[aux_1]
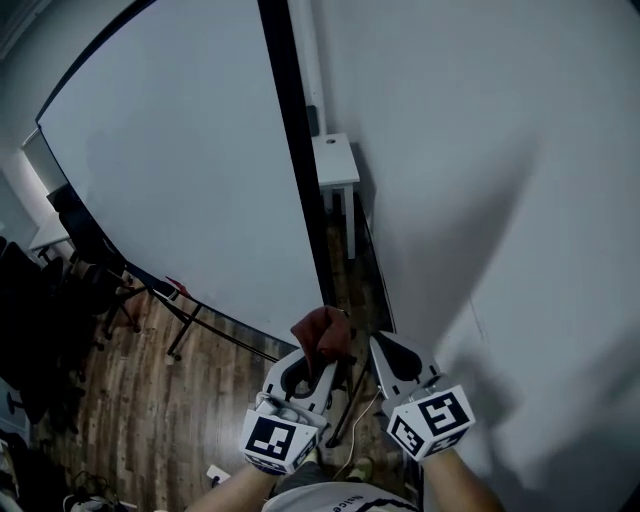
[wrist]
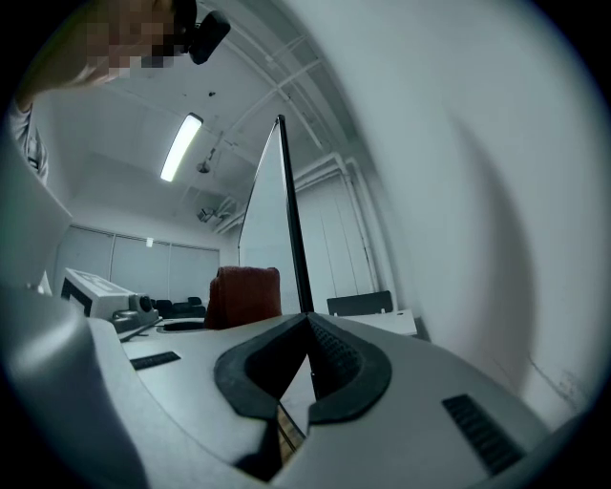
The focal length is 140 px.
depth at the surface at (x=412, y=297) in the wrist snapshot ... 4.9 ft
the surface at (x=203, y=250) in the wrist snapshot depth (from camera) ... 10.1 ft
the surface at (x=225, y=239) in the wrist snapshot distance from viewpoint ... 11.9 ft
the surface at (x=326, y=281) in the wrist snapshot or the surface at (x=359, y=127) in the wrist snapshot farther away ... the surface at (x=326, y=281) in the wrist snapshot
